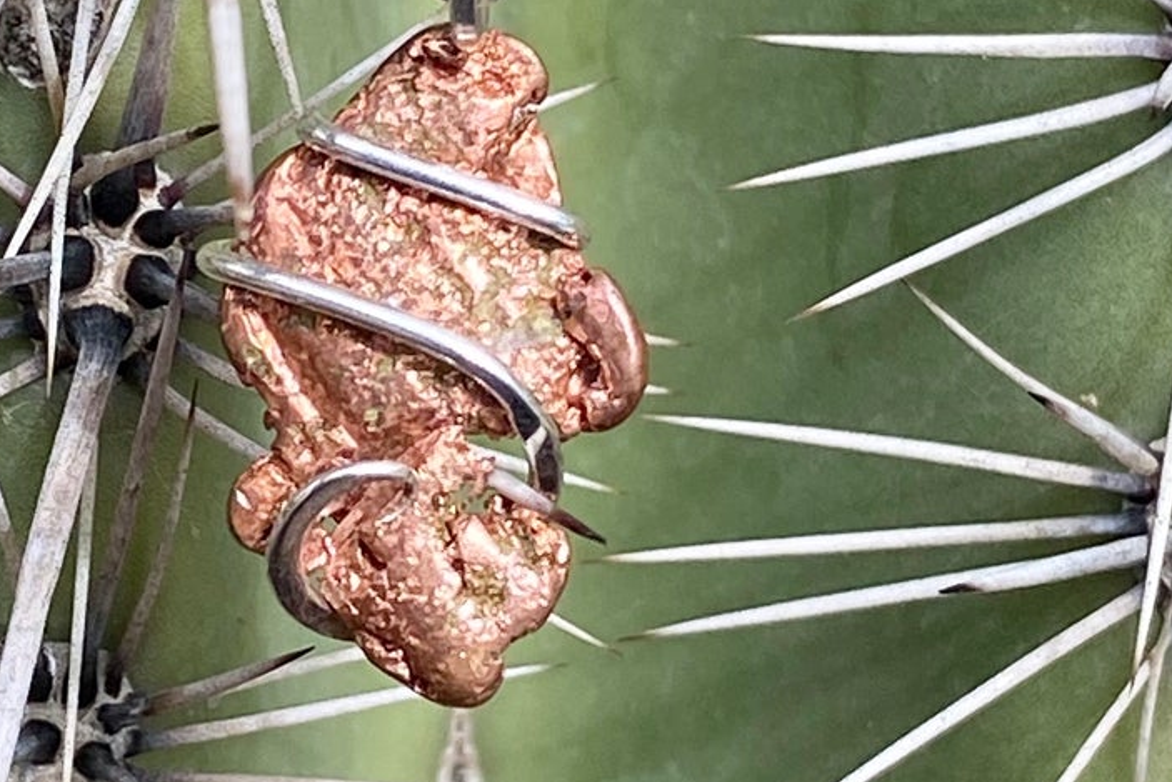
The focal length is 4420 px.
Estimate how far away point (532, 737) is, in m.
0.220
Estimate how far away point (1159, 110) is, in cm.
20.5
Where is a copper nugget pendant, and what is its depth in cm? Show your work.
Location: (424, 367)
Edges: (417, 689), (435, 27)
Size in pixels = √((435 − 417)² + (689 − 27)²) = 662 px
Real size ≈ 2.7 cm
Distance = focal length × real size ÷ size in pixels = 4420 × 2.7 ÷ 662 = 18.0 cm
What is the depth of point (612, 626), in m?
0.222
